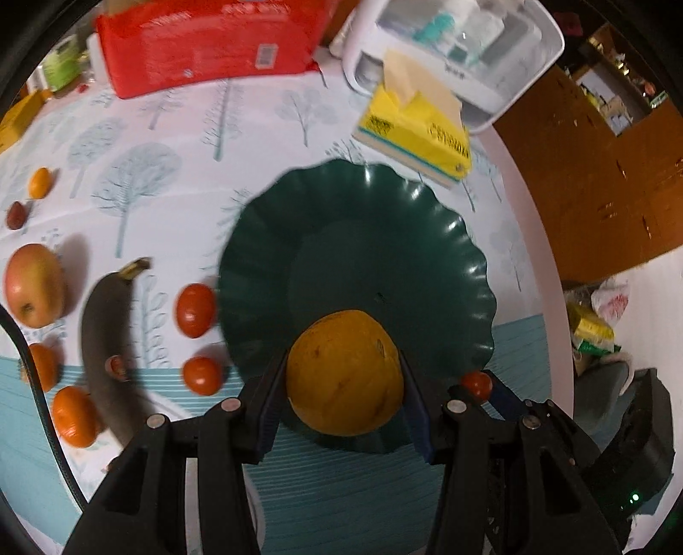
Tell me the distance from the camera to point (311, 369).
(A) 30 cm
(B) 14 cm
(C) 20 cm
(D) 9 cm
D
does the camera sit more than 47 cm from point (311, 308)
(A) No
(B) Yes
A
Kindly provide the distance between point (281, 438) and point (311, 369).
(A) 92 cm
(B) 23 cm
(C) 11 cm
(D) 46 cm
C
What's the z-distance of point (321, 493) from the camera?
(A) 27 cm
(B) 10 cm
(C) 6 cm
(D) 16 cm
D
Quick one: depth of point (208, 230)?
(A) 27 cm
(B) 13 cm
(C) 19 cm
C
Tell me if point (325, 236) is beyond 40 cm from the camera.
(A) No
(B) Yes
A
Tell me the distance from the viewpoint to point (281, 438).
(A) 8 cm
(B) 24 cm
(C) 12 cm
(D) 17 cm
D
Compute the depth of point (141, 194) in camera coordinates.
(A) 18 cm
(B) 3 cm
(C) 5 cm
(D) 9 cm
A
